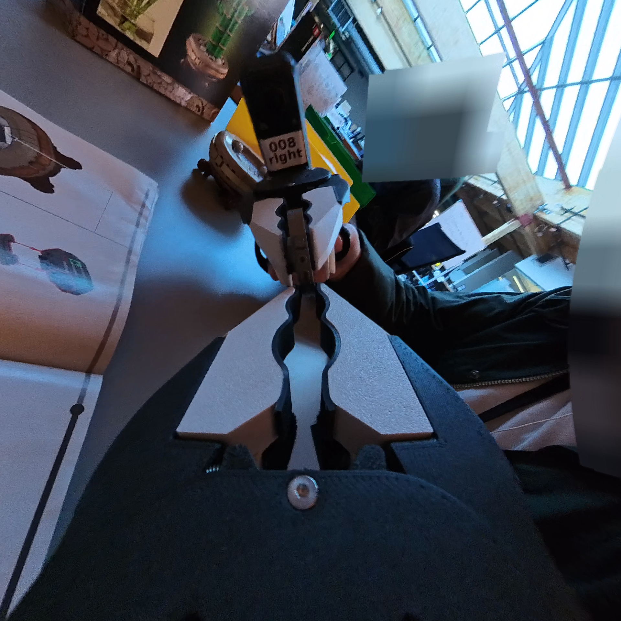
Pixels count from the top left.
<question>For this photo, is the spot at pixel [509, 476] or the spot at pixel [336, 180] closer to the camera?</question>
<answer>spot at pixel [509, 476]</answer>
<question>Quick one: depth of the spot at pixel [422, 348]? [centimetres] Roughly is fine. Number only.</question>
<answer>43</answer>
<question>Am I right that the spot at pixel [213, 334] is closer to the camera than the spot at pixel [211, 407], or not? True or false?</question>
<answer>False.</answer>
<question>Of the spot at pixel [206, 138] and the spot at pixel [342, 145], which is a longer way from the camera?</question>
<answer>spot at pixel [342, 145]</answer>
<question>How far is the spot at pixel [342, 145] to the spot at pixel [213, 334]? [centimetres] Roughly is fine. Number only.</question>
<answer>76</answer>
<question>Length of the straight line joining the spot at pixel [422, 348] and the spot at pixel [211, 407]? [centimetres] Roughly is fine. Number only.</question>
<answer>42</answer>
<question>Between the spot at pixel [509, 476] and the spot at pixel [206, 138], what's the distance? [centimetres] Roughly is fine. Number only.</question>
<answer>49</answer>
